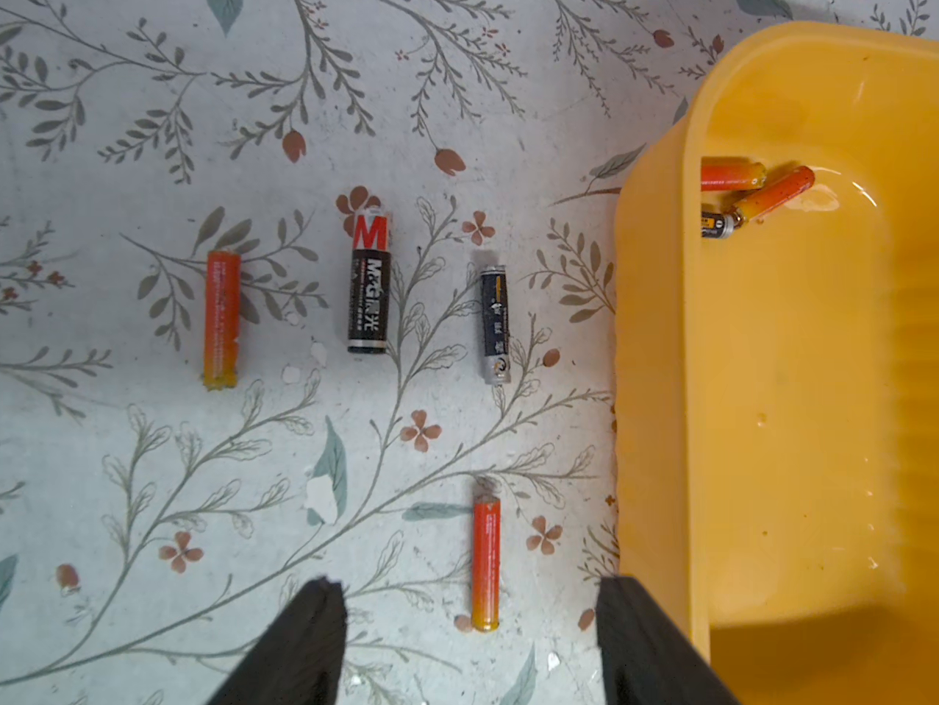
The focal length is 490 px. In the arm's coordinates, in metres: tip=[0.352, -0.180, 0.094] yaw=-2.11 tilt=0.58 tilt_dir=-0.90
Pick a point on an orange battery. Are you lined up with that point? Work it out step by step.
Orange battery: pixel (220, 281)
Going straight down, the gripper lands at: (430, 485)
Error right in the image ~ -0.071 m
Error up in the image ~ 0.068 m
Image right, in the arm's axes = (cos(yaw), sin(yaw)) = (cos(-2.11), sin(-2.11)) = (-0.513, -0.858)
Image up, in the arm's axes = (-sin(yaw), cos(yaw)) = (0.858, -0.513)
Move = error right * image right + error up * image up = -0.071 * (-0.513, -0.858) + 0.068 * (0.858, -0.513) = (0.095, 0.026) m
Goal = tip + move = (0.352, -0.180) + (0.095, 0.026) = (0.447, -0.154) m
Distance to move = sqrt(0.095**2 + 0.026**2) = 0.098 m
Lined up (within 0.02 m)? 0.098 >= 0.02, so no
